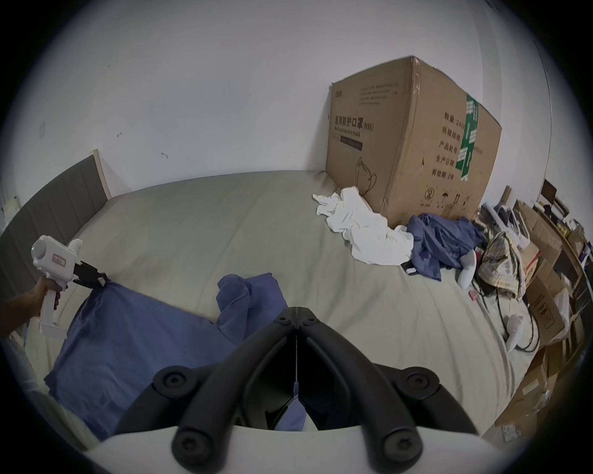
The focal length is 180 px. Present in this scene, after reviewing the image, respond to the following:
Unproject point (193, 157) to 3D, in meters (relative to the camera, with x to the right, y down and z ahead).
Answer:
(-0.566, -0.444, 0.797)

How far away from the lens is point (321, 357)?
6.5cm

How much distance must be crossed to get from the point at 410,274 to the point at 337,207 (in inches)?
11.20

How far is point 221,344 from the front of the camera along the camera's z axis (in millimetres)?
214

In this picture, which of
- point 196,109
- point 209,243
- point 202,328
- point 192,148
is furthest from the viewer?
point 192,148

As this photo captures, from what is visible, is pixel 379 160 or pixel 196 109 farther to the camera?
pixel 196 109

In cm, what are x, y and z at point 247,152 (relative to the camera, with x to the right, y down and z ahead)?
(-25.9, -45.3, 84.3)

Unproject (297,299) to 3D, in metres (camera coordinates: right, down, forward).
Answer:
(0.002, 0.110, 0.302)

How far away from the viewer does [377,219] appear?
0.433m

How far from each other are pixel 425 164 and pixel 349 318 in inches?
16.30

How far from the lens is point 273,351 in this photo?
0.067m

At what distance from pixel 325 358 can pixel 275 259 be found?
320mm

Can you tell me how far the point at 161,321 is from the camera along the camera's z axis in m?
0.227

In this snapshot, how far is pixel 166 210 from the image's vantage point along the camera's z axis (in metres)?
0.551

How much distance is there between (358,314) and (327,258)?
145 millimetres

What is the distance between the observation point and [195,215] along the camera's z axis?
519 mm

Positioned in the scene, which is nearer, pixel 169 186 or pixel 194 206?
pixel 194 206

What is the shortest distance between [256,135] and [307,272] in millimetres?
779

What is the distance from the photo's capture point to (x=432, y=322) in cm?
24.6

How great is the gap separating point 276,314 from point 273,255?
160 millimetres

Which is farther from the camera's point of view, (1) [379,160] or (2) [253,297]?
(1) [379,160]

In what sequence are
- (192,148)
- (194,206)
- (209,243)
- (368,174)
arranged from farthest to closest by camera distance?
(192,148), (194,206), (368,174), (209,243)

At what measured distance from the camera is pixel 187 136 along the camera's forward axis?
719 millimetres
